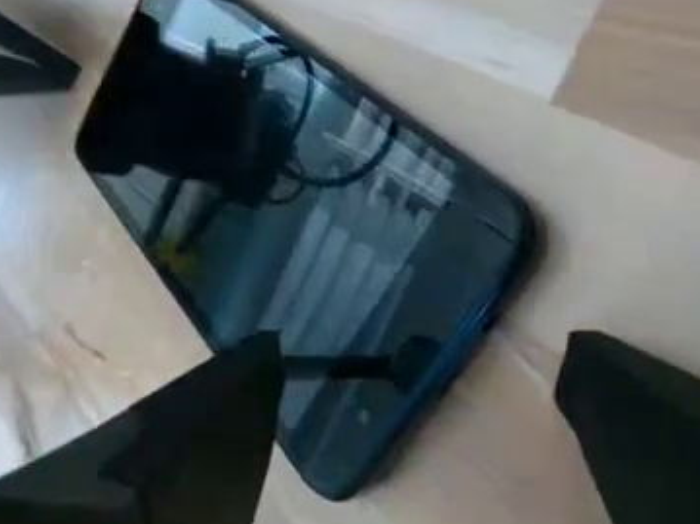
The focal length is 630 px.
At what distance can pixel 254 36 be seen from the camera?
15.7 centimetres

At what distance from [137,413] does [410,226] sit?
0.065m

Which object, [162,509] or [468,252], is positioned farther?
[468,252]

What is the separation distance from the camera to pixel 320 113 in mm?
140

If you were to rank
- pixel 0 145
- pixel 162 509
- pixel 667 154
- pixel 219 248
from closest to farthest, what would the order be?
pixel 162 509 < pixel 667 154 < pixel 219 248 < pixel 0 145

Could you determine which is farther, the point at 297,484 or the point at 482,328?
the point at 297,484

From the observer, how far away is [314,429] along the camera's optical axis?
13.3cm

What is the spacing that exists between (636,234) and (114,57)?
0.165 metres

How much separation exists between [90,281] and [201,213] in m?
0.059

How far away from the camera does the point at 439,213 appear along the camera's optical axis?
118mm

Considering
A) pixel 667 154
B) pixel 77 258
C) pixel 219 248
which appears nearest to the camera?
pixel 667 154

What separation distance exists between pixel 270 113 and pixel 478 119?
0.056 metres

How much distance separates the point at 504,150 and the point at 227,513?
0.075 m

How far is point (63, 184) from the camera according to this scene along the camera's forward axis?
21.5 centimetres

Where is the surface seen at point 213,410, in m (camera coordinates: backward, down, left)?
(-0.076, 0.017, 0.016)

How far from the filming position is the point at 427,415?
11.9 centimetres

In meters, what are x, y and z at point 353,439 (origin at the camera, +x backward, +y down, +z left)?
(-0.127, 0.035, -0.001)

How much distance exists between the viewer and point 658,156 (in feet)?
0.315

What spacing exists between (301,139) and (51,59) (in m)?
0.126

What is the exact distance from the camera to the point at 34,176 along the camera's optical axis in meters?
0.228

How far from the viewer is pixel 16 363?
22.7 cm

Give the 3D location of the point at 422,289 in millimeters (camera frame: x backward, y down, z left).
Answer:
(-120, 5, -14)

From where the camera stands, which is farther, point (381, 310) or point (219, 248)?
point (219, 248)
